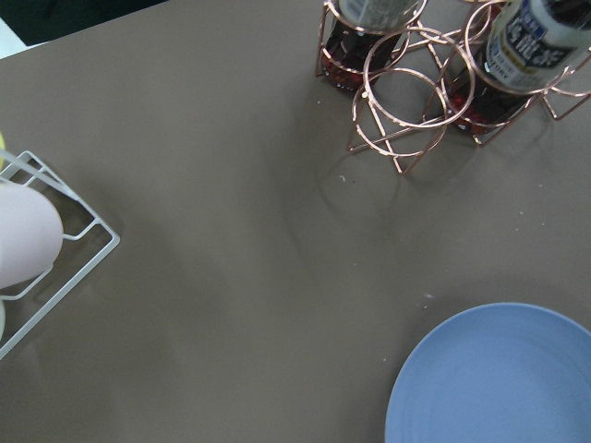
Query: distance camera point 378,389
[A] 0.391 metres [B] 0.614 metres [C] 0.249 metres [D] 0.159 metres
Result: A
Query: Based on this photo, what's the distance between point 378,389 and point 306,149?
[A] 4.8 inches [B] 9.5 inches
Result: B
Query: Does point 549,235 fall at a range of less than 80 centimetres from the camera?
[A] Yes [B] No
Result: A
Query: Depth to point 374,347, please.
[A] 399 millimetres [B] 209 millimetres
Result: A
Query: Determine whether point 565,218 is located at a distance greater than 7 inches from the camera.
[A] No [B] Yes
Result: B
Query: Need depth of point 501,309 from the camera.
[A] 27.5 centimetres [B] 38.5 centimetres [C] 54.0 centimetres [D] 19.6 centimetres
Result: B
